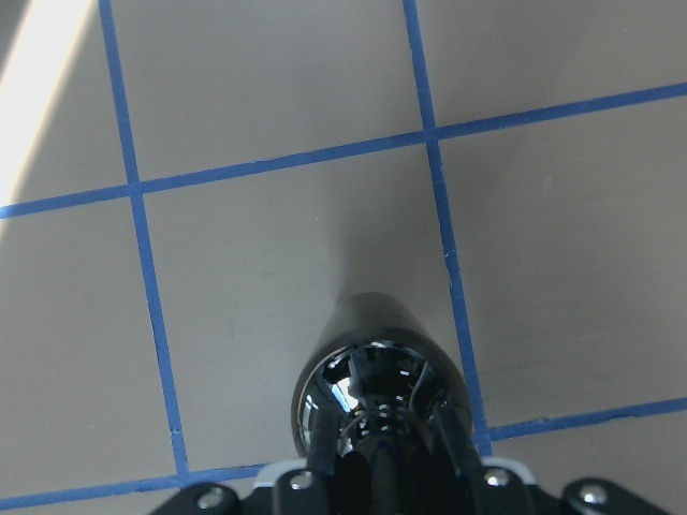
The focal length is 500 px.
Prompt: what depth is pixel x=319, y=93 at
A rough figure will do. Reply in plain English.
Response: Pixel x=319, y=93 sits 39cm from the camera.

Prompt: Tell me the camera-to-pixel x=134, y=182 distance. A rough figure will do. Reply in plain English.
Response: The z-distance from the camera to pixel x=134, y=182 is 40cm.

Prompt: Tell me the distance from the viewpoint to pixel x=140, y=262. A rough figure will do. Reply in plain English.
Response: In this image, the depth of pixel x=140, y=262 is roughly 40cm.

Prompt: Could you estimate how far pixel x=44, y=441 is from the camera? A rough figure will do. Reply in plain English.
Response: The z-distance from the camera to pixel x=44, y=441 is 41cm.

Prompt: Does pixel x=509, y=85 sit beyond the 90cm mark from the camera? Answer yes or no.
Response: no

